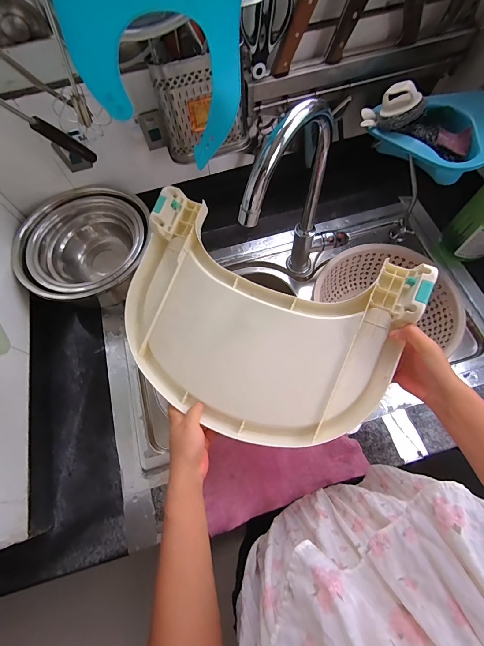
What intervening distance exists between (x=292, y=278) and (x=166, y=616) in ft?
1.95

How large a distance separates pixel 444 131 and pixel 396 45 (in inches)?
8.04

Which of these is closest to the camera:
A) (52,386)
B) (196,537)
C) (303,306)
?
(196,537)

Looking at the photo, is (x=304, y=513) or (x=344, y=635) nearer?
(x=344, y=635)

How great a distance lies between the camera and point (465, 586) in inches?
7.15

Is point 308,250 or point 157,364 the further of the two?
point 308,250

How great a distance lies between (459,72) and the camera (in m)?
0.69

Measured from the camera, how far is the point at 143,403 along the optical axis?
1.889 ft

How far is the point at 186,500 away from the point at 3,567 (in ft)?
1.27

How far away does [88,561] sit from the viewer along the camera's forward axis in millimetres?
481

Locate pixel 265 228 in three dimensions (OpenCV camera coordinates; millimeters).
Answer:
(57, -230, 728)

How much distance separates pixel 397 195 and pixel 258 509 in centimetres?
76.8

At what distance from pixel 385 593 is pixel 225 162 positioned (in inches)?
30.78

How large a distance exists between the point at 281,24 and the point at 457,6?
1.094 feet

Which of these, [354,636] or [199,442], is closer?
[354,636]

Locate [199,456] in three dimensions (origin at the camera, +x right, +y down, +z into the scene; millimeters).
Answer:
(-58, 180, 400)

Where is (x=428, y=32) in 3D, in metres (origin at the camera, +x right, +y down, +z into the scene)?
(0.355, -0.553, 0.567)

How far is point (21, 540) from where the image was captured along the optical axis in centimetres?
42.9

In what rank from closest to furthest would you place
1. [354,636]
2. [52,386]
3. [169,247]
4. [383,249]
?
[354,636]
[169,247]
[52,386]
[383,249]

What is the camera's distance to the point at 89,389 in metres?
0.59

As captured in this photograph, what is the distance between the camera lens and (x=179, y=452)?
39.2cm

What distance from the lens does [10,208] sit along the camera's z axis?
0.62m

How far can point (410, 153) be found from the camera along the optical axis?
53.6 cm
